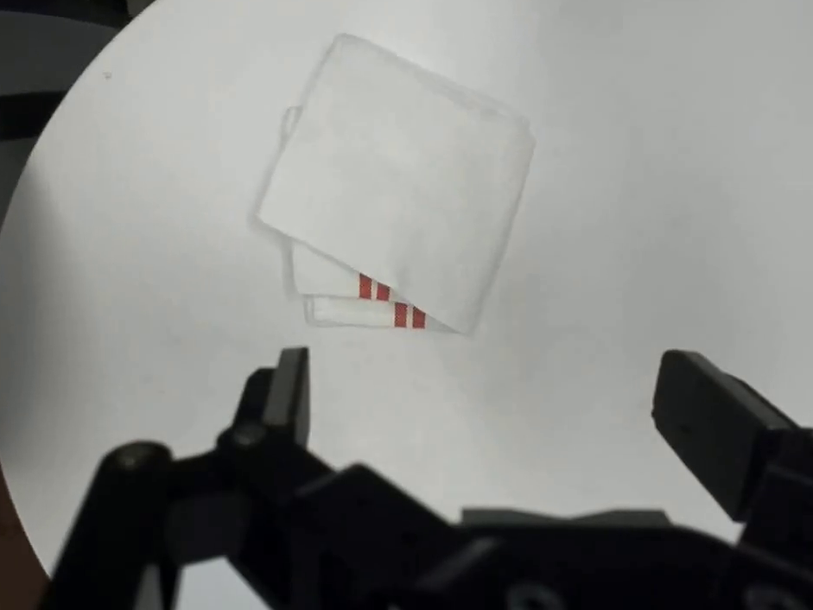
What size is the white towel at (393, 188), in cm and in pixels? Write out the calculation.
Real span ~ 17.8 cm
Edge pixels: (284, 147), (508, 233)
Apparent span = sqrt((508 - 284)**2 + (233 - 147)**2) = 240 px
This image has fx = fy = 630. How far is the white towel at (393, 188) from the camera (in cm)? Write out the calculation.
Depth = focal length * real span / apparent span = 630 * 17.8 / 240 = 46.7 cm
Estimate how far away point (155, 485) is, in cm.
10.2
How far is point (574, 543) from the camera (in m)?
0.093
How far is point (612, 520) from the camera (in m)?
0.100
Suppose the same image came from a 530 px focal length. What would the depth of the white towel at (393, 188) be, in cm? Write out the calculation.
Depth = focal length * real span / apparent span = 530 * 17.8 / 240 = 39.3 cm
